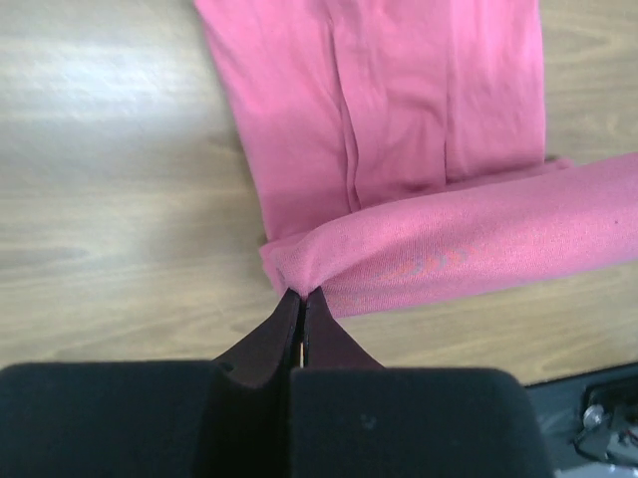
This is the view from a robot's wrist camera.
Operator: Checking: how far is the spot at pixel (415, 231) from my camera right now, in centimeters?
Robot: 16.3
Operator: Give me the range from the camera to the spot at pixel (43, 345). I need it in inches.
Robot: 10.0
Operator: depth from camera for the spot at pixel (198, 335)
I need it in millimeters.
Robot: 284
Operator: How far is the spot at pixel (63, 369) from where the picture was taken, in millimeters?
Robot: 33
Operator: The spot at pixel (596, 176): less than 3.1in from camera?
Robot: No
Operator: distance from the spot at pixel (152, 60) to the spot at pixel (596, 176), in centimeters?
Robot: 24.7
